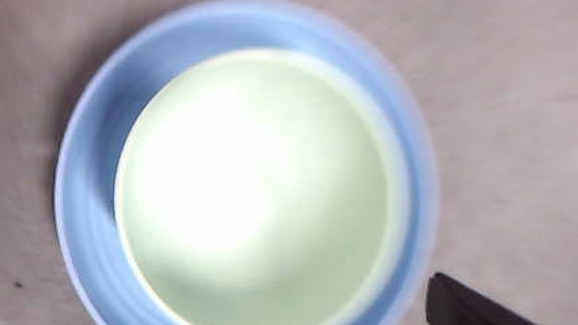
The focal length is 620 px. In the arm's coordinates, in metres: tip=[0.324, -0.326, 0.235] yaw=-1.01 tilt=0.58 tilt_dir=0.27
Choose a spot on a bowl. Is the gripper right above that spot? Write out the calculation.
Bowl: pixel (260, 199)
Where the gripper would land: (142, 279)
Offset right in the picture ≈ 0.068 m
Offset up in the picture ≈ 0.042 m
Picture right, in the arm's axes = (cos(yaw), sin(yaw)) = (cos(-1.01), sin(-1.01)) = (0.532, -0.847)
Picture up, in the arm's axes = (-sin(yaw), cos(yaw)) = (0.847, 0.532)
Move = offset right · picture right + offset up · picture up = 0.068 · (0.532, -0.847) + 0.042 · (0.847, 0.532) = (0.072, -0.035) m
Goal = tip + move = (0.324, -0.326) + (0.072, -0.035) = (0.396, -0.361) m
Distance to move = √(0.072² + (-0.035)²) = 0.080 m
Lined up (within 0.02 m)? 0.080 ≥ 0.02, so no
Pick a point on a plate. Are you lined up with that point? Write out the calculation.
Plate: pixel (99, 229)
Where the gripper would land: (142, 279)
Offset right in the picture ≈ -0.019 m
Offset up in the picture ≈ 0.025 m
Picture right, in the arm's axes = (cos(yaw), sin(yaw)) = (cos(-1.01), sin(-1.01)) = (0.532, -0.847)
Picture up, in the arm's axes = (-sin(yaw), cos(yaw)) = (0.847, 0.532)
Move = offset right · picture right + offset up · picture up = -0.019 · (0.532, -0.847) + 0.025 · (0.847, 0.532) = (0.011, 0.029) m
Goal = tip + move = (0.324, -0.326) + (0.011, 0.029) = (0.335, -0.297) m
Distance to move = √(0.011² + 0.029²) = 0.031 m
Lined up (within 0.02 m)? 0.031 ≥ 0.02, so no
